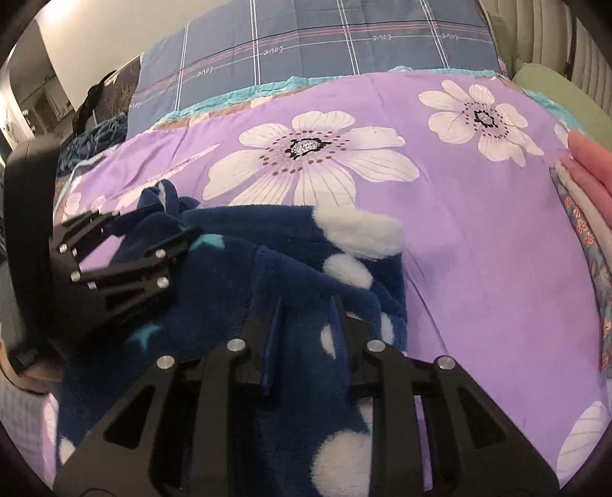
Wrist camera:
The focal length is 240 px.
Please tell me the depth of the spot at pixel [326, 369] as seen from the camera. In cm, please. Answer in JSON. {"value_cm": 8.7}
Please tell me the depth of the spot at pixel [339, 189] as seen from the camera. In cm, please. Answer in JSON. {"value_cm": 19.1}
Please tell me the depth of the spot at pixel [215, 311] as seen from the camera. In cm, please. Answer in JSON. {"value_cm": 11.4}
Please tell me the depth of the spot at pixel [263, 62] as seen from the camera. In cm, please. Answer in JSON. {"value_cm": 58.7}
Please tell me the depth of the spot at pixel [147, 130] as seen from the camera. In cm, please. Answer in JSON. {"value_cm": 56.2}
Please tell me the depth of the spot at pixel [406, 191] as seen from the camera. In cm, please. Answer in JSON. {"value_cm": 17.8}
